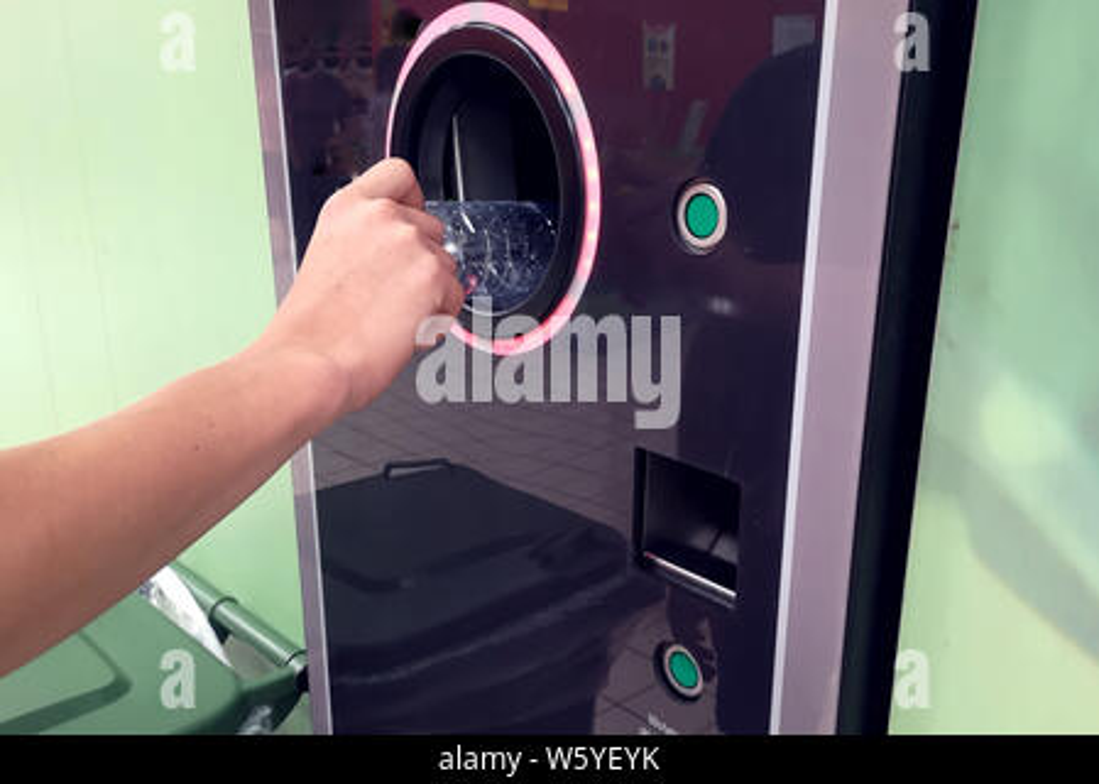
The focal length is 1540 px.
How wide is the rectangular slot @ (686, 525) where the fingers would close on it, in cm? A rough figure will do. 7
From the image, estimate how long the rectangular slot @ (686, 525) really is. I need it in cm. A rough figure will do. 11
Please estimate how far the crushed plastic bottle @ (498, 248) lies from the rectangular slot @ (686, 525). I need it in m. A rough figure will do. 0.23
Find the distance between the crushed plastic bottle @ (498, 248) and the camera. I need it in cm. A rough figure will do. 104
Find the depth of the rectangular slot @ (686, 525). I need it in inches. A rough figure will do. 38
